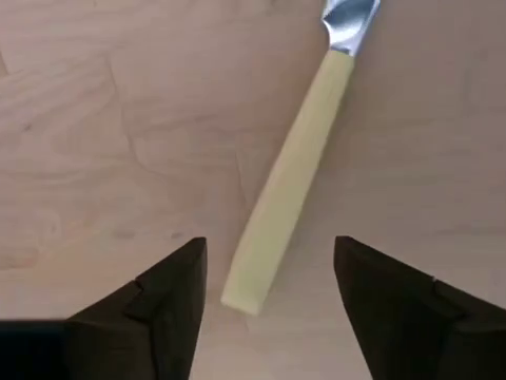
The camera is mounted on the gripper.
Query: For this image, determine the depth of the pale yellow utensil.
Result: about 119 mm
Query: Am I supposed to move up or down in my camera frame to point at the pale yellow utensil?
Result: up
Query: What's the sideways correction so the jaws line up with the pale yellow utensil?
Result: right: 27 mm
